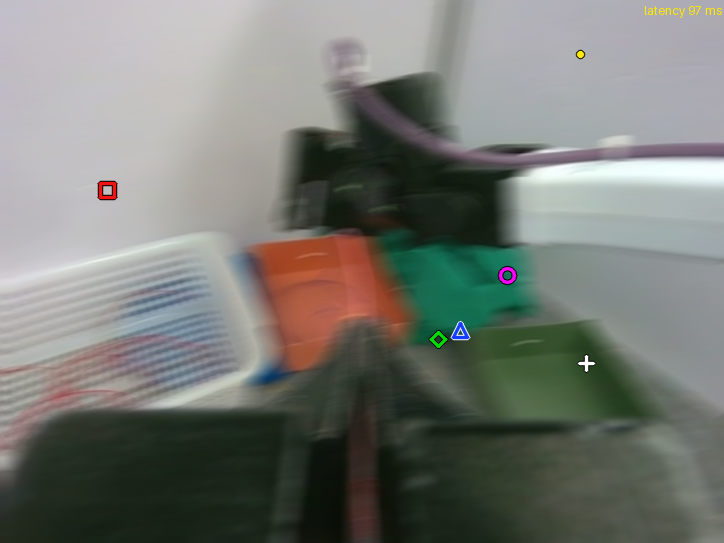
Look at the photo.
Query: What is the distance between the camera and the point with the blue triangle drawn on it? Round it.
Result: about 24 inches
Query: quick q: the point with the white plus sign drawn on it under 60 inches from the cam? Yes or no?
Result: yes
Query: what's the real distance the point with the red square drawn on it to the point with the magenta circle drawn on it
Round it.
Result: about 22 inches
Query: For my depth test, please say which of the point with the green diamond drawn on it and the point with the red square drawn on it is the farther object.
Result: the point with the green diamond drawn on it
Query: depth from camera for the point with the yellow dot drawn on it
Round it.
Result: about 25 inches
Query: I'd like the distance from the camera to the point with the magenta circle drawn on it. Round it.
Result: about 27 inches
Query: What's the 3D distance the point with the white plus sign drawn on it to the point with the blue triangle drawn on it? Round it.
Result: about 8 inches
